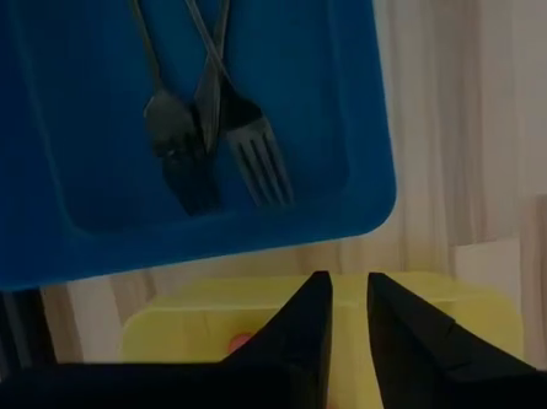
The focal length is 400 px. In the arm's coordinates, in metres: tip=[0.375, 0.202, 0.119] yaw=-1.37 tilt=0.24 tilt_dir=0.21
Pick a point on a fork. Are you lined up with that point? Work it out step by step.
Fork: pixel (243, 120)
Spot straight below the gripper: (341, 233)
Error right in the picture ≈ -0.055 m
Error up in the picture ≈ 0.064 m
Picture right, in the arm's axes = (cos(yaw), sin(yaw)) = (cos(-1.37), sin(-1.37)) = (0.199, -0.980)
Picture up, in the arm's axes = (-sin(yaw), cos(yaw)) = (0.980, 0.199)
Move = error right × picture right + error up × picture up = -0.055 × (0.199, -0.980) + 0.064 × (0.980, 0.199) = (0.052, 0.067) m
Goal = tip + move = (0.375, 0.202) + (0.052, 0.067) = (0.427, 0.269) m
Length of the move = √(0.052² + 0.067²) = 0.085 m
Lined up (within 0.02 m)? 0.085 ≥ 0.02, so no
